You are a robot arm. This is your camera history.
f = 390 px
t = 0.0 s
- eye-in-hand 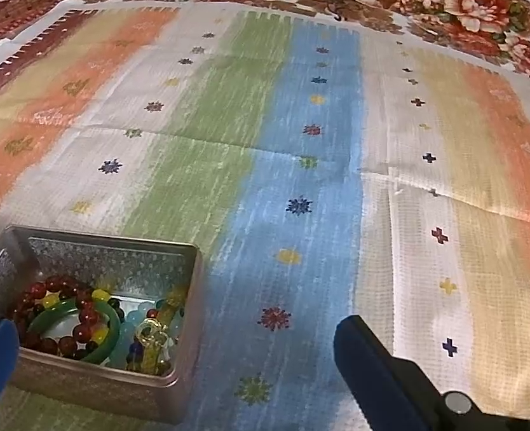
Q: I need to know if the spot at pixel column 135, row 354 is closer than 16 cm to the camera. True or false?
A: false
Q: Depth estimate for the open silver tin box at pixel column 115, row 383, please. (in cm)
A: Its depth is about 17.4 cm.
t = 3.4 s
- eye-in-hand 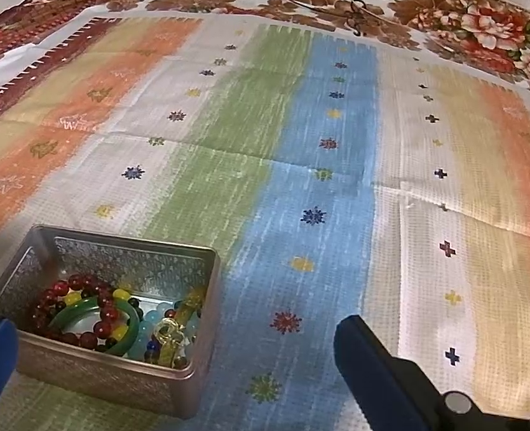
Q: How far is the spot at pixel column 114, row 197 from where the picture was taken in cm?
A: It's roughly 37.2 cm from the lens.
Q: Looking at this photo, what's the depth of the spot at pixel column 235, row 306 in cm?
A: Close to 30.0 cm.
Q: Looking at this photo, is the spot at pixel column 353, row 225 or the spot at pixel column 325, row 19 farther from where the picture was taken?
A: It's the spot at pixel column 325, row 19.
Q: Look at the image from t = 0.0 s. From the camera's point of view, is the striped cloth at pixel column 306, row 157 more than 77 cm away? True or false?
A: false
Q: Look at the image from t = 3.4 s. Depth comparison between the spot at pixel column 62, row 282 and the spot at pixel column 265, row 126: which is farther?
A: Farther: the spot at pixel column 265, row 126
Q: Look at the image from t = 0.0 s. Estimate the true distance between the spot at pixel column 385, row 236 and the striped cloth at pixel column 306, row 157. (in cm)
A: 11.9 cm
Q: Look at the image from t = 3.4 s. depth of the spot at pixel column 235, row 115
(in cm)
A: About 48.7 cm.
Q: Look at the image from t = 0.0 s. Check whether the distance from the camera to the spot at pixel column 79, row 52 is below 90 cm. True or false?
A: true
